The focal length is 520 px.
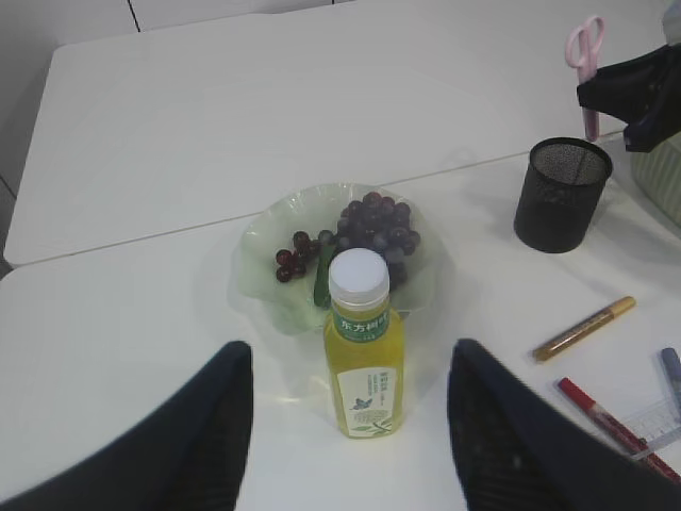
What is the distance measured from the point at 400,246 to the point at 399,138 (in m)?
0.282

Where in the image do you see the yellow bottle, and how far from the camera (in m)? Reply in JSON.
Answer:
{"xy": [364, 377], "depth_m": 0.387}

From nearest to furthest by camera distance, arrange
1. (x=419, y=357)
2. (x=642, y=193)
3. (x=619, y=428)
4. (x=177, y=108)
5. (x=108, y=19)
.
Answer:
(x=619, y=428) → (x=419, y=357) → (x=642, y=193) → (x=177, y=108) → (x=108, y=19)

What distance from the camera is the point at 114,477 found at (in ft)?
0.225

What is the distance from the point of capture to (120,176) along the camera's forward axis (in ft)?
2.441

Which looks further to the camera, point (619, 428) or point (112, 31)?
point (112, 31)

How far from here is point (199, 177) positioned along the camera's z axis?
73.3 centimetres

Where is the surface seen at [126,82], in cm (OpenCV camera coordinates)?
(-37.2, -27.1, 91.2)

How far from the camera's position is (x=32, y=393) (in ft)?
1.721

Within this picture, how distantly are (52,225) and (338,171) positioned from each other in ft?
1.248

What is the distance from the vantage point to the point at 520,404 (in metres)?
0.089

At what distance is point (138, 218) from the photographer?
2.244 feet

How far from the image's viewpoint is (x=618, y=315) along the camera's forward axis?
53.8 cm

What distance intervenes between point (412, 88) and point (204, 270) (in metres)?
0.455

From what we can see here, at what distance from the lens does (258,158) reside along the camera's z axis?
75.4cm

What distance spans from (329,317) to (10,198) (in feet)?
3.664

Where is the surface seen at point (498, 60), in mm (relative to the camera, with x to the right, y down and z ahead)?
(265, -301, 887)

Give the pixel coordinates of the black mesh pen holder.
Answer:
(561, 194)

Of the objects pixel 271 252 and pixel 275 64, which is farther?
pixel 275 64
